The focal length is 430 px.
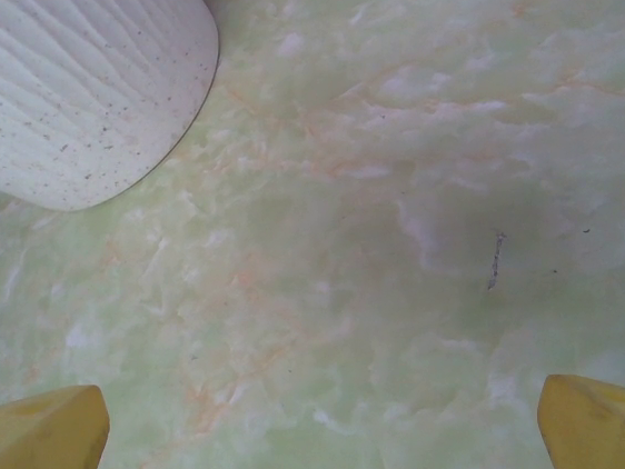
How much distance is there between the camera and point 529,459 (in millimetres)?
164

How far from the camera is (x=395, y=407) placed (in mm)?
191

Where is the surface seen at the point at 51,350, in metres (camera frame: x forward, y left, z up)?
(0.289, 0.175, -0.078)

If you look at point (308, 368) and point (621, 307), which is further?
point (308, 368)

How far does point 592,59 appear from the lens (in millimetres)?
213

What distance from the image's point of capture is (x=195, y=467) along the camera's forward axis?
217 mm

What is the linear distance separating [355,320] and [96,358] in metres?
0.171

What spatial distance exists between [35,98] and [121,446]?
0.644 ft

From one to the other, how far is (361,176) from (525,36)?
117 millimetres

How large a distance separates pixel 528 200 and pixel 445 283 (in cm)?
5.5

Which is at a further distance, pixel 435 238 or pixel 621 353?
pixel 435 238

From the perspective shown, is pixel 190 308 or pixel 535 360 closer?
pixel 535 360

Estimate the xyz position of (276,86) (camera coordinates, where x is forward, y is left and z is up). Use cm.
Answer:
(29.6, 2.5, 10.2)

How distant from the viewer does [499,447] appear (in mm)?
170

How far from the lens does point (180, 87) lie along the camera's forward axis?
0.958 ft

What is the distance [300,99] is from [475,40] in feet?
0.360

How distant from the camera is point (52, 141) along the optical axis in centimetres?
25.5

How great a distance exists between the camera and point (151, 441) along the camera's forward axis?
233mm

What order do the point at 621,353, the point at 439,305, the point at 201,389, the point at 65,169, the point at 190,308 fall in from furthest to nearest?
the point at 65,169, the point at 190,308, the point at 201,389, the point at 439,305, the point at 621,353

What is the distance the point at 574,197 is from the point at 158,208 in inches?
9.73

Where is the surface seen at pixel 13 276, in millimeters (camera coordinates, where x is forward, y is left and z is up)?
(335, 233, -33)

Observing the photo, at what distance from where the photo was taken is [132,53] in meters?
0.255

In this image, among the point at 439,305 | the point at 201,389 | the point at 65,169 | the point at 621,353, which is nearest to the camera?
the point at 621,353
